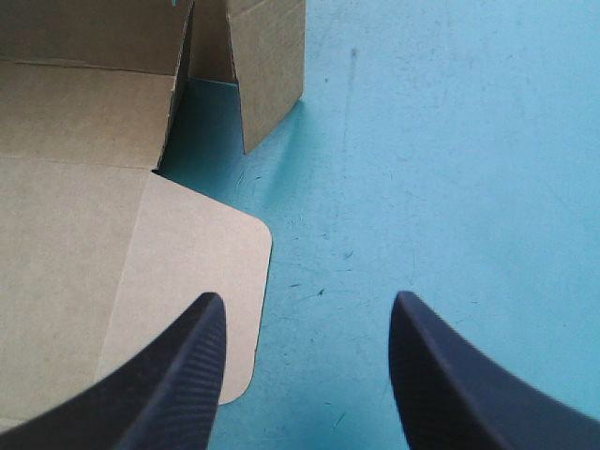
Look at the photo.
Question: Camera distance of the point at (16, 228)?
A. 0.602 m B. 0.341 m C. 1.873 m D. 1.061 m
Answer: B.

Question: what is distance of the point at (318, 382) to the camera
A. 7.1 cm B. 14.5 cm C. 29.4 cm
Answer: C.

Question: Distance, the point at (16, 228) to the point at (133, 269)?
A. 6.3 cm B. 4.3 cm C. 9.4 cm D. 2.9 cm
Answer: C.

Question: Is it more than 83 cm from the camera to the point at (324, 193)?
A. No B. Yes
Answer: A.

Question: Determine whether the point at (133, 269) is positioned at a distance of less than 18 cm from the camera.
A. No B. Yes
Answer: A.

